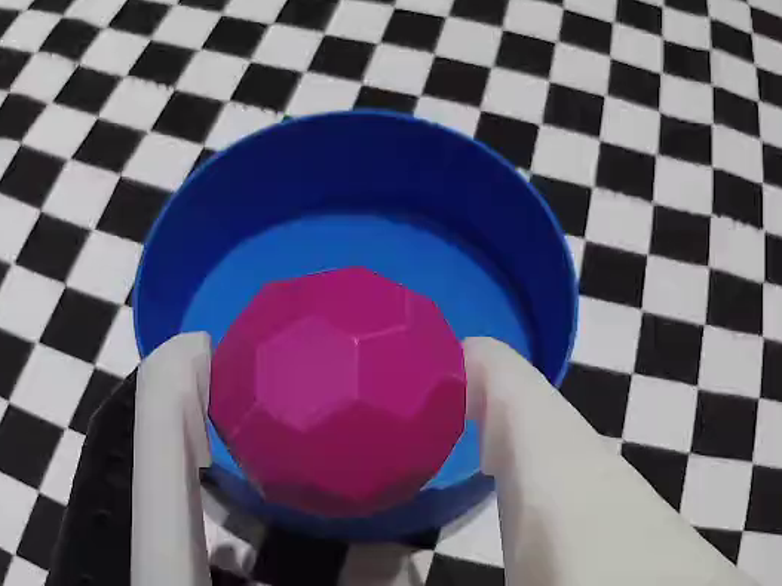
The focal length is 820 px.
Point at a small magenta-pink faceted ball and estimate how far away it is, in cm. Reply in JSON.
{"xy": [340, 379], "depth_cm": 10.4}
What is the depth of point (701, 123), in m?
0.262
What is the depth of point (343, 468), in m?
0.103
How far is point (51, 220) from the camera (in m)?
0.230
